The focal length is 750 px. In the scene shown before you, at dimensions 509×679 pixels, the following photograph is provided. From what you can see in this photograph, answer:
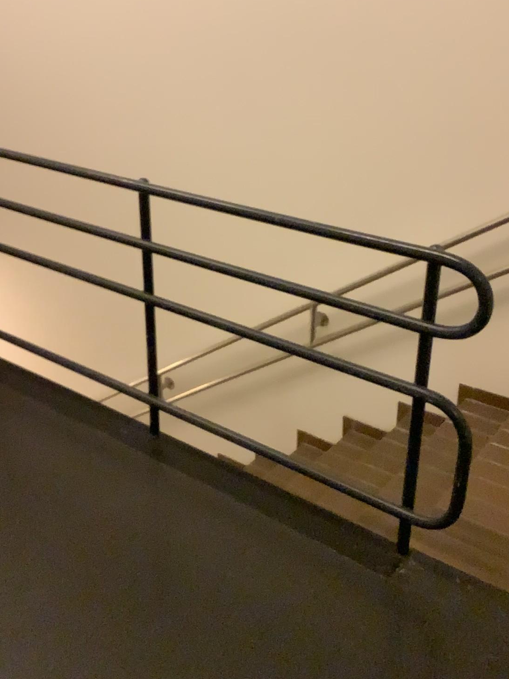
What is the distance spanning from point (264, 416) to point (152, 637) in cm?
218

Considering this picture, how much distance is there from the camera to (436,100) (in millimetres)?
2779

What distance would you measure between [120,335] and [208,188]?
1327 mm

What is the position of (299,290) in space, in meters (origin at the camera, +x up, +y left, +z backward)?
(0.13, -0.12, -2.00)

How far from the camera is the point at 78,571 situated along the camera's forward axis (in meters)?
2.03

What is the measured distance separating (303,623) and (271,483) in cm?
67

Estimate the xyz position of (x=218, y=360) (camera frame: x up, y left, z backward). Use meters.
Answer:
(-0.11, 0.20, -4.18)

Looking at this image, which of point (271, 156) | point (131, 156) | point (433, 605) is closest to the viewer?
point (433, 605)

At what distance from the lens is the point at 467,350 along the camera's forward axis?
3.11 m

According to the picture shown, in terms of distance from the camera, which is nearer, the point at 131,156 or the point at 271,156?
the point at 271,156

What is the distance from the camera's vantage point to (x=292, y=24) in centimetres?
303

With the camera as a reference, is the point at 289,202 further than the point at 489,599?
Yes

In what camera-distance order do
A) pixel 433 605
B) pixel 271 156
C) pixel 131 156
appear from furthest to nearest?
1. pixel 131 156
2. pixel 271 156
3. pixel 433 605

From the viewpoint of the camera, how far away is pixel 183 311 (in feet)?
7.31

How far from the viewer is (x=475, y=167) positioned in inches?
110

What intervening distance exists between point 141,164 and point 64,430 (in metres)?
1.80

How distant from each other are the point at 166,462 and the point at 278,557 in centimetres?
55

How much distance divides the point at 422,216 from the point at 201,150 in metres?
1.19

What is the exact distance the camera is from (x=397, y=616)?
74.8 inches

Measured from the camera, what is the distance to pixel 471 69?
2652 mm

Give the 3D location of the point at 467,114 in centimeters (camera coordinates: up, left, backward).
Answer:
(83, -79, -273)

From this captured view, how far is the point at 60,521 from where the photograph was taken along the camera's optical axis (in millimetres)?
2194

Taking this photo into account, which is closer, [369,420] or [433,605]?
[433,605]
